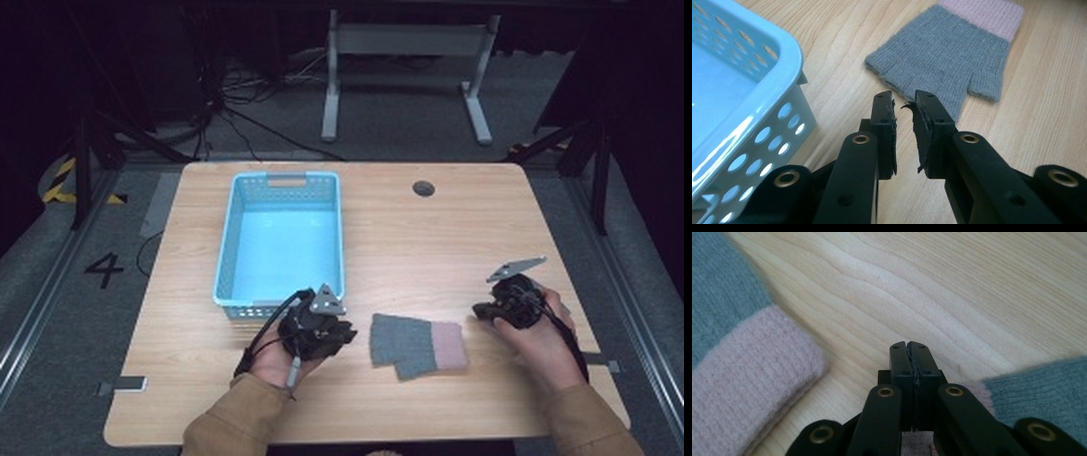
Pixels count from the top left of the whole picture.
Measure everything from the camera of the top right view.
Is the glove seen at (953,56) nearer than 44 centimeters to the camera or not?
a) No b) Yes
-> b
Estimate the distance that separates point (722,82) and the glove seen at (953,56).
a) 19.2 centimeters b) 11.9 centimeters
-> a
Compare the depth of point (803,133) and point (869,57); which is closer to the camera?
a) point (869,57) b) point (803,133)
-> b
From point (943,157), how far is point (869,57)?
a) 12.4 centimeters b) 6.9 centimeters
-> a
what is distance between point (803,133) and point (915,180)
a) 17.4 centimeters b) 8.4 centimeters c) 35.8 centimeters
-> b
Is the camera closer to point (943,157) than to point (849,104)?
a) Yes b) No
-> a
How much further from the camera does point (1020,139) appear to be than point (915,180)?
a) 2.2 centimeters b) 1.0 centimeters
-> a
